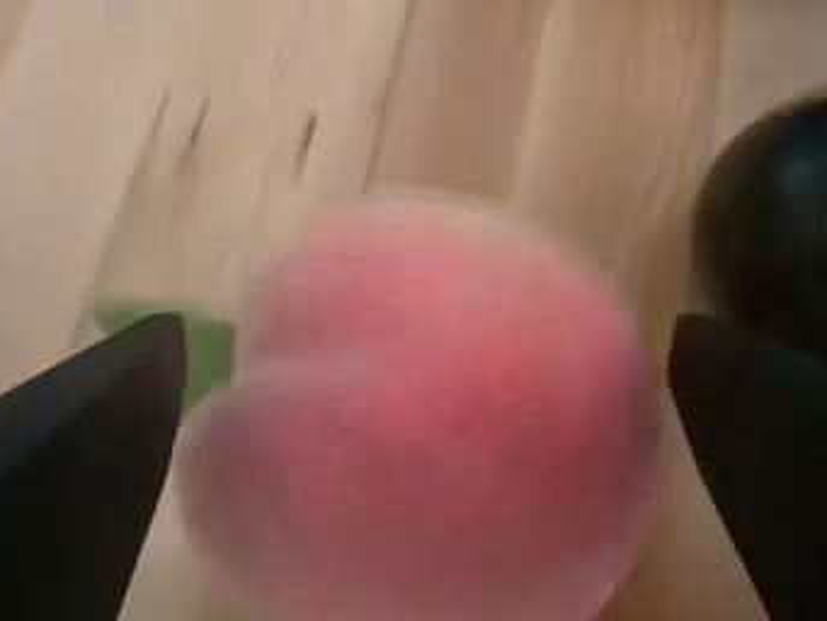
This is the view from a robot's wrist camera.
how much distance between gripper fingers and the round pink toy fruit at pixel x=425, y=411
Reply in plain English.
Around 0.013 metres to the round pink toy fruit at pixel x=425, y=411.
